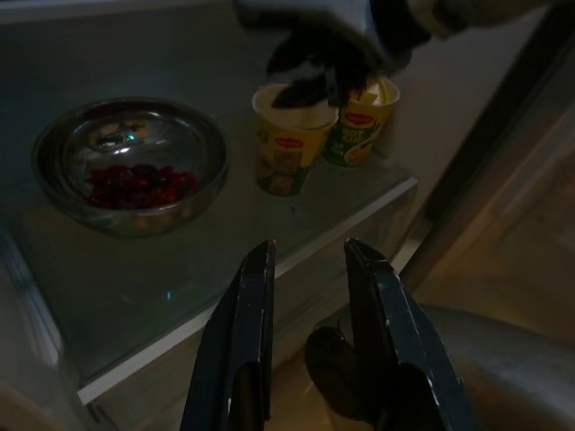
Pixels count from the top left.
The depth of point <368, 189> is 501 mm.
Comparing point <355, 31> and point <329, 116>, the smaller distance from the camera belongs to point <355, 31>.
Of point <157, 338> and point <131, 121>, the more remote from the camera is point <131, 121>.
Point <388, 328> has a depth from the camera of 71 mm.
